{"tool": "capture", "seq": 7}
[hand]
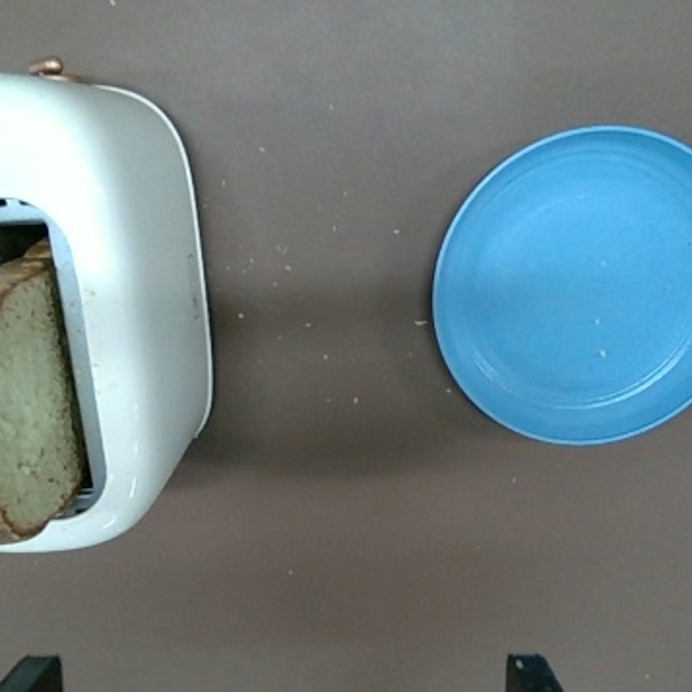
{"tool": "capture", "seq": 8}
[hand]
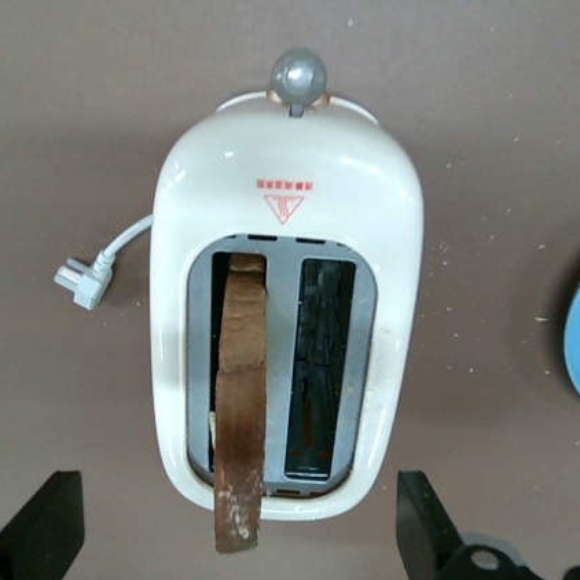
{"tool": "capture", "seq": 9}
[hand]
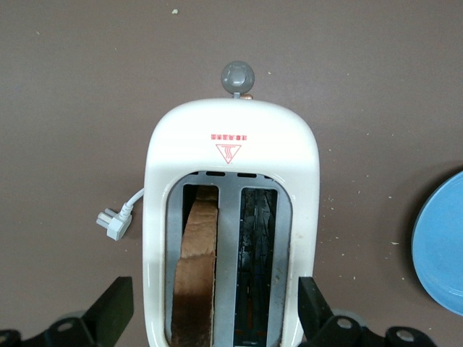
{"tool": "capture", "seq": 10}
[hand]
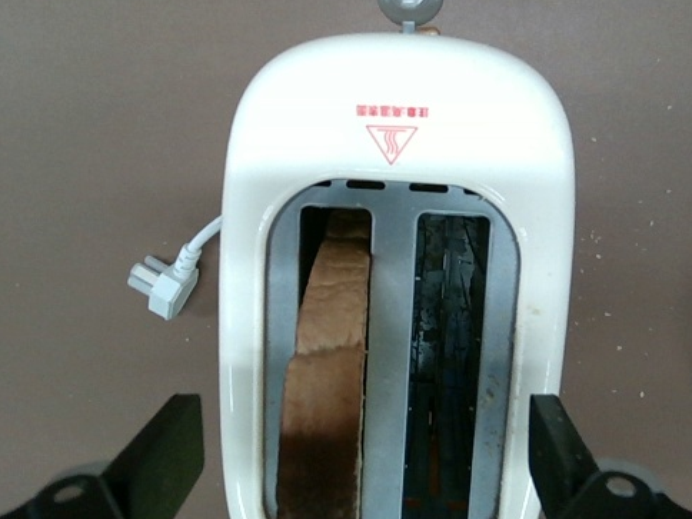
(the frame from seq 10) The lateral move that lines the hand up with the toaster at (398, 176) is 0.9 centimeters right.
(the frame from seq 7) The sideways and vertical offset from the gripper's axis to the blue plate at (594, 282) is 17.5 centimeters right and 10.1 centimeters up.
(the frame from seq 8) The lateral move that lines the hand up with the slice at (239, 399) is 0.3 centimeters left.
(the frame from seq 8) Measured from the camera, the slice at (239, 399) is 19.7 centimeters away.
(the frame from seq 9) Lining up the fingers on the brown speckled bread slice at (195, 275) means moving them 0.9 centimeters left and 1.5 centimeters up.
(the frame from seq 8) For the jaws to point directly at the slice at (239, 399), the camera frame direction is up.
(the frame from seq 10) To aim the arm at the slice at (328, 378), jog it 0.8 centimeters left and 1.9 centimeters up.
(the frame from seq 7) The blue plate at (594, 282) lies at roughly 47.8 centimeters from the camera.
